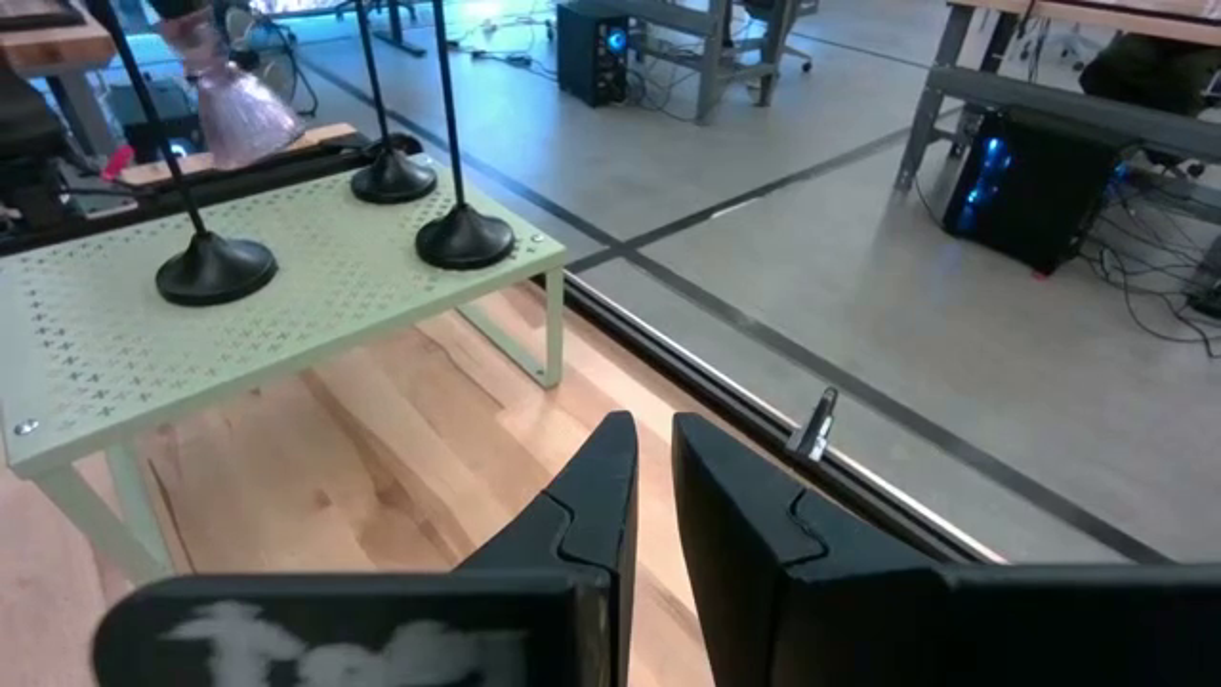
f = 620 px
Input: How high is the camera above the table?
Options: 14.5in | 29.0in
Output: 14.5in
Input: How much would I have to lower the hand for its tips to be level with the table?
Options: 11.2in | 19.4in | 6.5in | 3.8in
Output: 11.2in
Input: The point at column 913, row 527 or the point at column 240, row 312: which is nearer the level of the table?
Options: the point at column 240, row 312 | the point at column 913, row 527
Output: the point at column 913, row 527
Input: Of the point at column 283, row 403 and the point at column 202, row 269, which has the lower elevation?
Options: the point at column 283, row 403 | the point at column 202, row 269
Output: the point at column 283, row 403
